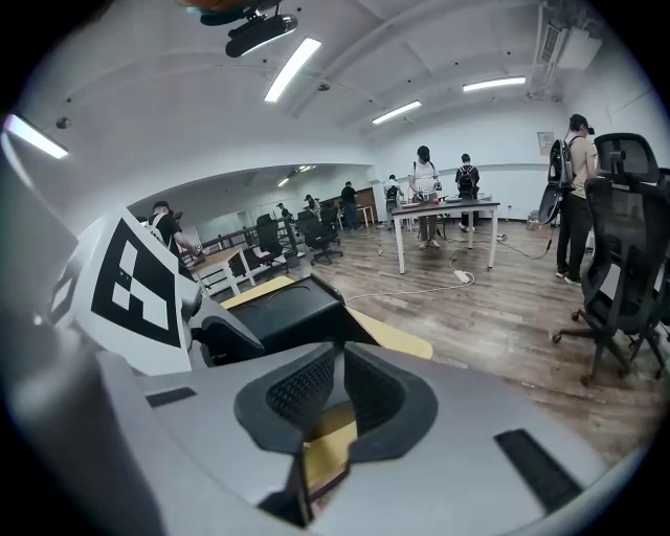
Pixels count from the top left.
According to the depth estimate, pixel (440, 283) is 1.5 m from the camera.
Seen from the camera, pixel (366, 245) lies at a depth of 3.4 m.
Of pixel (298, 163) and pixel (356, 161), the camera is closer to pixel (298, 163).
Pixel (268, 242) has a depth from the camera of 2.8 m.
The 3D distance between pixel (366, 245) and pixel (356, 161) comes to 3.0 m.
